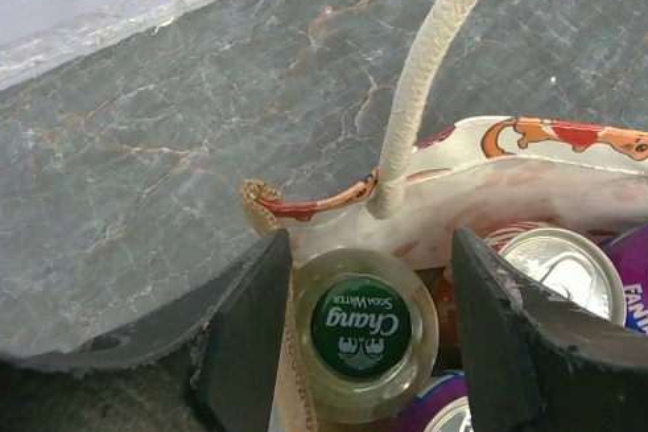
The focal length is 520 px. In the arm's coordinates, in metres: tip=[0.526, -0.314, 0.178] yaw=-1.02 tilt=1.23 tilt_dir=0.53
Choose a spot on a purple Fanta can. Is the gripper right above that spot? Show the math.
Purple Fanta can: at (631, 250)
Going straight down, the gripper lands at: (356, 300)
Error right in the image ≈ 0.113 m
Error up in the image ≈ 0.009 m
Image right, in the arm's axes = (cos(yaw), sin(yaw)) = (cos(-1.02), sin(-1.02)) = (0.523, -0.852)
Image up, in the arm's axes = (-sin(yaw), cos(yaw)) = (0.852, 0.523)
Move = error right × image right + error up × image up = 0.113 × (0.523, -0.852) + 0.009 × (0.852, 0.523) = (0.067, -0.092) m
New position = tip + move = (0.526, -0.314) + (0.067, -0.092) = (0.593, -0.406) m
Length of the move = √(0.067² + (-0.092)²) = 0.114 m
Lined up (within 0.02 m)? 0.114 ≥ 0.02, so no
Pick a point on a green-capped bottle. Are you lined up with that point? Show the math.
Green-capped bottle: at (364, 309)
Going straight down, the gripper lands at: (356, 300)
Error right in the image ≈ -0.001 m
Error up in the image ≈ -0.021 m
Image right, in the arm's axes = (cos(yaw), sin(yaw)) = (cos(-1.02), sin(-1.02)) = (0.523, -0.852)
Image up, in the arm's axes = (-sin(yaw), cos(yaw)) = (0.852, 0.523)
Move = error right × image right + error up × image up = -0.001 × (0.523, -0.852) + (-0.021) × (0.852, 0.523) = (-0.018, -0.010) m
New position = tip + move = (0.526, -0.314) + (-0.018, -0.010) = (0.508, -0.324) m
Length of the move = √((-0.018)² + (-0.010)²) = 0.021 m
Lined up (within 0.02 m)? 0.021 ≥ 0.02, so no
